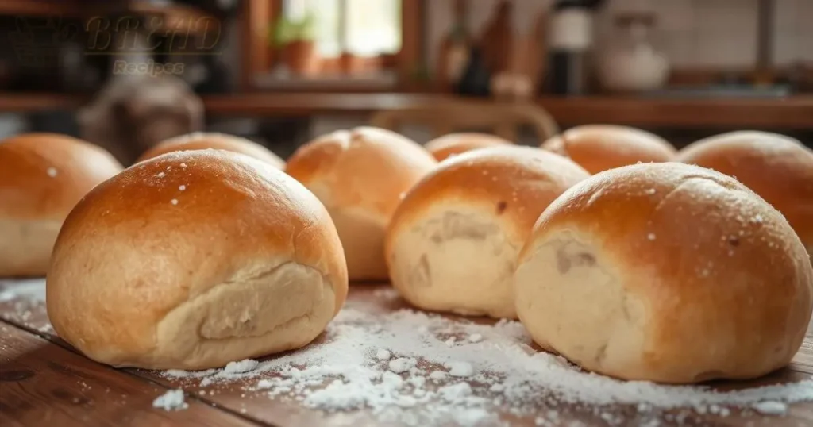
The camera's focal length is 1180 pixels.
(1) how much deeper in the frame is the dark bottle seen at 475,76 than point 309,247
Options: 1.50m | 0.82m
Solution: 1.50m
(2) Of the white jar and the potted plant, which has the smaller depth?
Options: the white jar | the potted plant
Solution: the white jar
(3) Tell me the distance from the viewpoint to point 271,282.
Options: 1.47m | 1.01m
Solution: 1.47m
(4) Please report the distance between the lens and point 308,337.
Options: 2.94m | 0.39m | 0.76m | 1.50m
Solution: 1.50m
